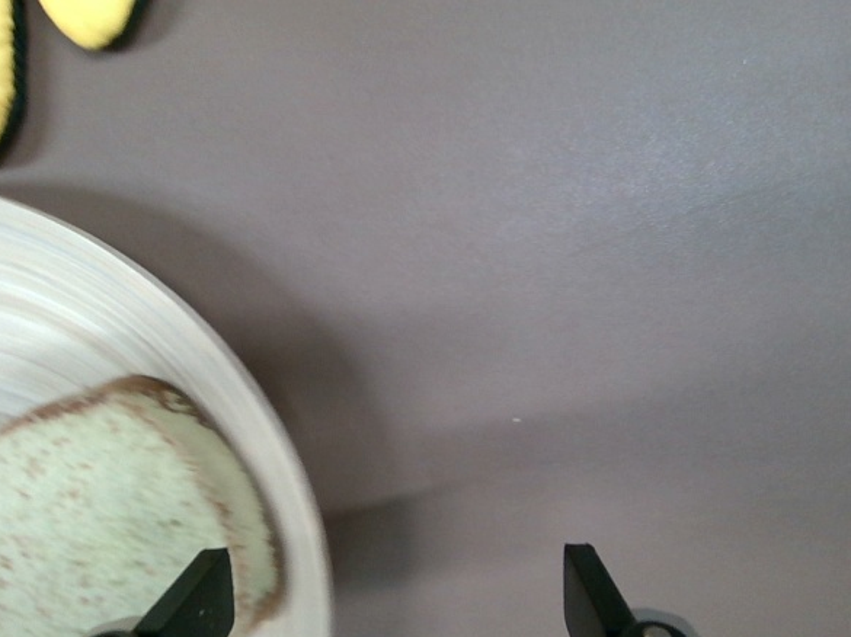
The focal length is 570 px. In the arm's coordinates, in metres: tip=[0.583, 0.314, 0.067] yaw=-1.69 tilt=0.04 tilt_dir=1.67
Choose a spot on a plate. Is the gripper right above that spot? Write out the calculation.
Plate: pixel (69, 316)
Where the gripper would land: (413, 478)
Gap right in the picture ≈ -0.115 m
Gap up in the picture ≈ 0.069 m
Picture right, in the arm's axes = (cos(yaw), sin(yaw)) = (cos(-1.69), sin(-1.69)) = (-0.119, -0.993)
Picture up, in the arm's axes = (-sin(yaw), cos(yaw)) = (0.993, -0.119)
Move = gap right × picture right + gap up × picture up = -0.115 × (-0.119, -0.993) + 0.069 × (0.993, -0.119) = (0.082, 0.106) m
Goal = tip + move = (0.583, 0.314) + (0.082, 0.106) = (0.665, 0.420) m
Distance to move = √(0.082² + 0.106²) = 0.134 m
Lined up (within 0.02 m)? 0.134 ≥ 0.02, so no
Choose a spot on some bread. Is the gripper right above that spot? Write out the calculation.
Bread: pixel (98, 493)
Where the gripper would land: (413, 478)
Gap right in the picture ≈ -0.104 m
Gap up in the picture ≈ 0.010 m (measured parallel to the ground, though from here the point appears below the landing spot)
Picture right, in the arm's axes = (cos(yaw), sin(yaw)) = (cos(-1.69), sin(-1.69)) = (-0.119, -0.993)
Picture up, in the arm's axes = (-sin(yaw), cos(yaw)) = (0.993, -0.119)
Move = gap right × picture right + gap up × picture up = -0.104 × (-0.119, -0.993) + 0.010 × (0.993, -0.119) = (0.022, 0.102) m
Goal = tip + move = (0.583, 0.314) + (0.022, 0.102) = (0.605, 0.416) m
Distance to move = √(0.022² + 0.102²) = 0.104 m
Lined up (within 0.02 m)? 0.104 ≥ 0.02, so no
